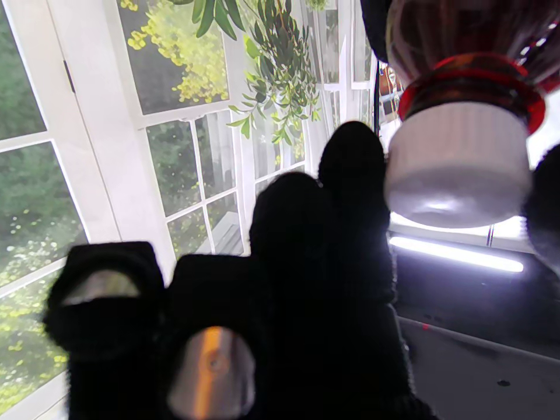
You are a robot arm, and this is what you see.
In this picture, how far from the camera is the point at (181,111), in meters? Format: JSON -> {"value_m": 0.535}
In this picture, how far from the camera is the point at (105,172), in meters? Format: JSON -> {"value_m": 0.448}
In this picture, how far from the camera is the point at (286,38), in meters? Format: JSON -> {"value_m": 0.762}
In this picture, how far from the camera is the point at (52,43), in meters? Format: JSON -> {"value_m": 0.360}
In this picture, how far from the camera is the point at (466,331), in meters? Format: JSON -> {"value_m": 2.545}
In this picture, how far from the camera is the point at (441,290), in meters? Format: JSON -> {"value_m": 2.787}
